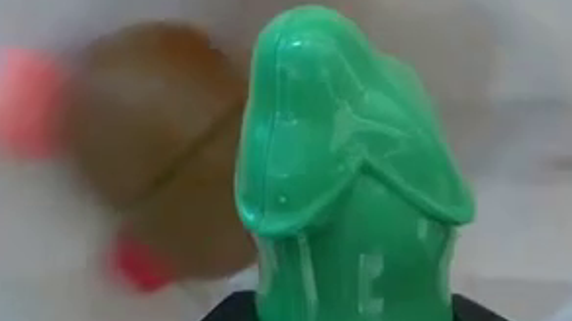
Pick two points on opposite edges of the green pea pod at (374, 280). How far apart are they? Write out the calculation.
Real span ≈ 2.7 cm
Opposite edges: (259, 290), (448, 274)
Apparent span = √((448 - 259)² + (290 - 274)²) = 190 px
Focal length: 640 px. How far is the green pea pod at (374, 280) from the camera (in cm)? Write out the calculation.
Distance from the camera = focal length × real span / apparent span = 640 × 2.7 / 190 = 9.1 cm
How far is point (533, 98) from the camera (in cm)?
18.5
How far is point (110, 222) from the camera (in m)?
0.204
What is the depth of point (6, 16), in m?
0.181
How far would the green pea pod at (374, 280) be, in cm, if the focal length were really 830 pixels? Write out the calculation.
Distance from the camera = focal length × real span / apparent span = 830 × 2.7 / 190 = 11.8 cm
